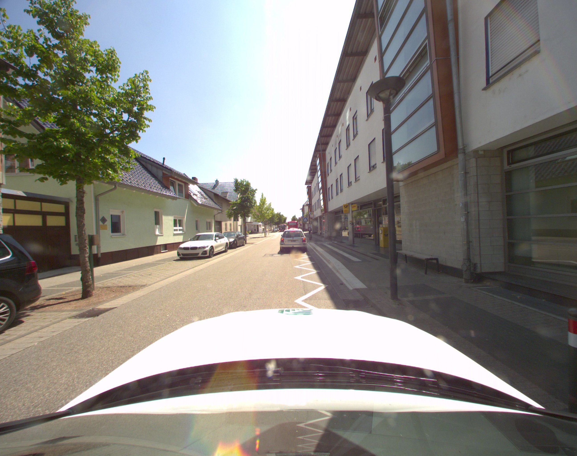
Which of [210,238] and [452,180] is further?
[210,238]

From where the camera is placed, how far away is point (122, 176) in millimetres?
6137

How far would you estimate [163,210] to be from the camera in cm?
1593

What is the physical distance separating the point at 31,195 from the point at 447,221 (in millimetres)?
14754

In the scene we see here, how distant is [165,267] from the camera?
9534 mm

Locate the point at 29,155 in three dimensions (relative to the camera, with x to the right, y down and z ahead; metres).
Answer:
(-5.48, -1.46, 4.50)

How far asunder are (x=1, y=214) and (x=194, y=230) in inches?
559

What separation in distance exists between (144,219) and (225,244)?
206 inches

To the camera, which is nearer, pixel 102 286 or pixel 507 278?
pixel 507 278

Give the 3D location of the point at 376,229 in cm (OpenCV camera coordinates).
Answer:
(577, 18, 1483)

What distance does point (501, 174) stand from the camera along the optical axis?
16.2ft

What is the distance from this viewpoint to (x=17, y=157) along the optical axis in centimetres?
449

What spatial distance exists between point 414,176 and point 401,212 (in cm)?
149

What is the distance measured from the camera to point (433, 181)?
20.8 feet

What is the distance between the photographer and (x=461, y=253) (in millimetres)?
5285

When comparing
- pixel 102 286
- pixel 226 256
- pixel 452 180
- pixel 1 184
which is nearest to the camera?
pixel 452 180

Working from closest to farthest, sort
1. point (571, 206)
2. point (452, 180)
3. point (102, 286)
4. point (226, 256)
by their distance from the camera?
1. point (452, 180)
2. point (102, 286)
3. point (226, 256)
4. point (571, 206)

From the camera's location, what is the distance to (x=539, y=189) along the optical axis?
4238 millimetres

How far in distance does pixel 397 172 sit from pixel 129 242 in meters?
14.2

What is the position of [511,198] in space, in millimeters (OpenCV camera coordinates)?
(5051, -652, 4970)

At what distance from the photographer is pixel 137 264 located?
10.6 metres

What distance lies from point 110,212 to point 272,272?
9.87 metres

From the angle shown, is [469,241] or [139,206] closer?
[469,241]
